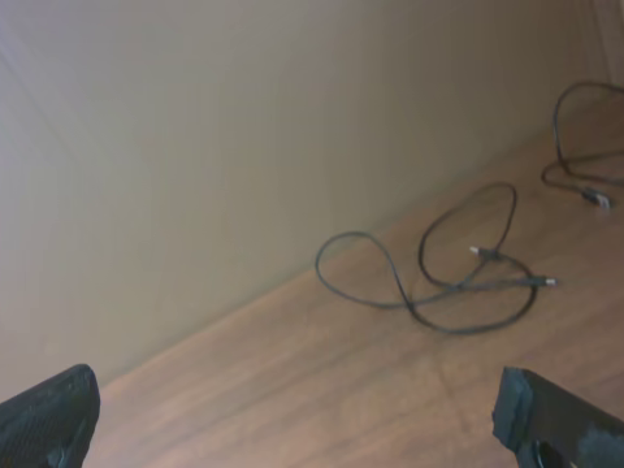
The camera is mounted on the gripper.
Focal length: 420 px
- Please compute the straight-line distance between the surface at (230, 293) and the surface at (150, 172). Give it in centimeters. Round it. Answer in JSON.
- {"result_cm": 23}
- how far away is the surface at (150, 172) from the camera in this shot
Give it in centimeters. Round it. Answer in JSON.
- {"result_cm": 60}
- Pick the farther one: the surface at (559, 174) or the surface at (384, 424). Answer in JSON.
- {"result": "surface at (559, 174)"}
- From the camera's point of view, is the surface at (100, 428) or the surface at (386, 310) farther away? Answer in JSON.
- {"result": "surface at (100, 428)"}
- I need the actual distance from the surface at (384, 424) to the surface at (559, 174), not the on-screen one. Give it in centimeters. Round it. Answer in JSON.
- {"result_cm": 38}
